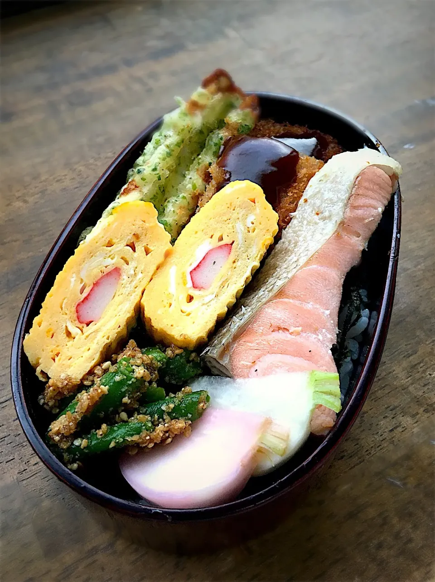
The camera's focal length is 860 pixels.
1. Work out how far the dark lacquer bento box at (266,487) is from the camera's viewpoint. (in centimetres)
27.9
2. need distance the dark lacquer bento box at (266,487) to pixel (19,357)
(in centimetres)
9.6
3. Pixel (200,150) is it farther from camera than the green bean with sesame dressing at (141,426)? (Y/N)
Y
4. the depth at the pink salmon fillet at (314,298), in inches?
12.4
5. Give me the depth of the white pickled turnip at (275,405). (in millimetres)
284
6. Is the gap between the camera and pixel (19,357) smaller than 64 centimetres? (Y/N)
Y
